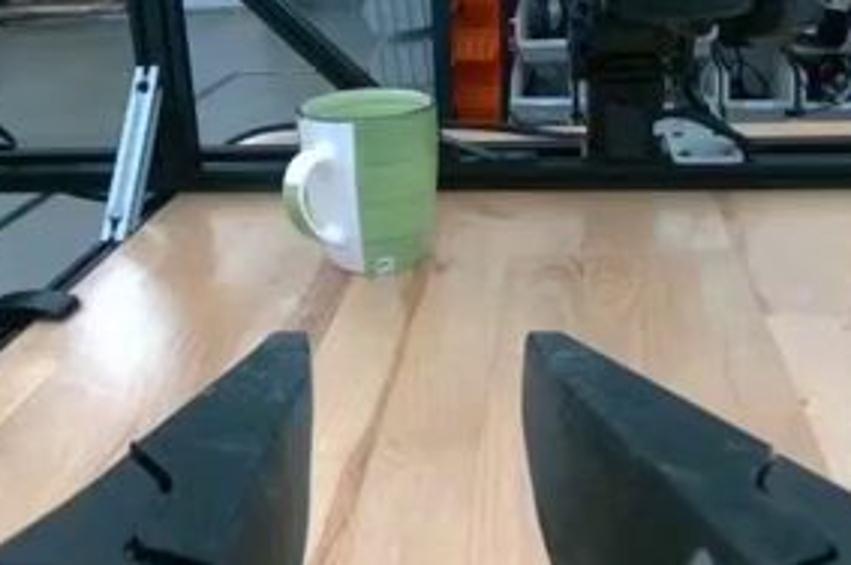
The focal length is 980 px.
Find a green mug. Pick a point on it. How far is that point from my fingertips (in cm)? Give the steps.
Where the fingertips would meet: at (415, 372), depth ≈ 10.9 cm
Green mug: at (359, 184), depth ≈ 57.9 cm
Ahead = object depth − fingertip depth = 57.9 − 10.9 = 47.0 cm
Right of the fingertips ≈ 1.2 cm
Down from the fingertips ≈ -3.1 cm
Total distance = √(ahead² + right² + down²) = √(47.0² + 1.2² + (-3.1)²) = 47.1 cm
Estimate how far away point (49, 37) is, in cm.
529.3
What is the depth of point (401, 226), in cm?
60.2
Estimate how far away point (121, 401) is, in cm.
48.9
